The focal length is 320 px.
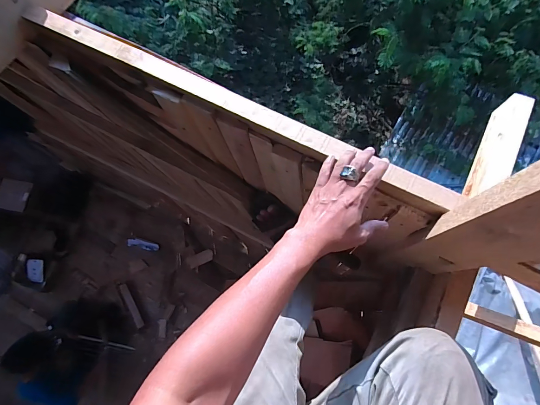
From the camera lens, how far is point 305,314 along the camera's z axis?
24.71 inches

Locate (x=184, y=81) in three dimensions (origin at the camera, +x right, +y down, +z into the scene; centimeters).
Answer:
(-14.0, -19.8, 53.9)

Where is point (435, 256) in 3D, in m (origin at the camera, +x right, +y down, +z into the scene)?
(0.268, 0.087, 0.498)

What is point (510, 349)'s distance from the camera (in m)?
2.128

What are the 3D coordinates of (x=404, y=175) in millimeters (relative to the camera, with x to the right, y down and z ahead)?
(194, -39, 452)

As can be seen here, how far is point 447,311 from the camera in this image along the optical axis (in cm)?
51.1

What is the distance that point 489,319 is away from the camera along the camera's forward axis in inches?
28.94

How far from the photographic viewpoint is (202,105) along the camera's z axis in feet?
1.761

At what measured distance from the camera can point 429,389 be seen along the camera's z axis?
37.3cm

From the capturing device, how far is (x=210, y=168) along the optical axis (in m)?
0.781

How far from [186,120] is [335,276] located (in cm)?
113.7

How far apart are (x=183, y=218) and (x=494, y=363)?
8.465 ft

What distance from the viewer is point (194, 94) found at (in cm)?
53.2

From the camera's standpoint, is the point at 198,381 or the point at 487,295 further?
the point at 487,295

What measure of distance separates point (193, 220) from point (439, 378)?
2467 mm

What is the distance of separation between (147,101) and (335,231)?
46.4cm

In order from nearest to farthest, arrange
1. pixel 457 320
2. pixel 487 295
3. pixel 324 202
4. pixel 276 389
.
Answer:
pixel 324 202 → pixel 276 389 → pixel 457 320 → pixel 487 295

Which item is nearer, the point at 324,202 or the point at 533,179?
the point at 533,179

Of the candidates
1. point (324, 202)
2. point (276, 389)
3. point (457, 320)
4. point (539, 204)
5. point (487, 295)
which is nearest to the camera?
point (539, 204)

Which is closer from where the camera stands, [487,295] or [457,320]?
[457,320]

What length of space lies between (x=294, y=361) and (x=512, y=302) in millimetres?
2534

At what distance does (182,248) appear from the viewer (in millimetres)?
2649

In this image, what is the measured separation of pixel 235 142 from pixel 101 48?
0.900 feet
